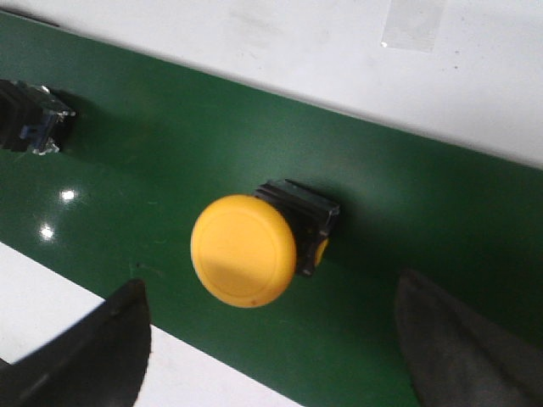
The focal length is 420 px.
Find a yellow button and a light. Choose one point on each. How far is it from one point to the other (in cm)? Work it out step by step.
Yellow button: at (242, 242), depth ≈ 14.6 cm
Light: at (46, 232), depth ≈ 28.4 cm
Offset in the image plane ≈ 14.1 cm
Depth offset = 28.4 − 14.6 = 13.8 cm
Straight-line distance = √(offset in the image plane² + depth offset²) = √(14.1² + 13.8²) = 19.7 cm
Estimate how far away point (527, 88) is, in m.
0.226
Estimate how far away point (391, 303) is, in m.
0.200
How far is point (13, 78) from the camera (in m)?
0.282
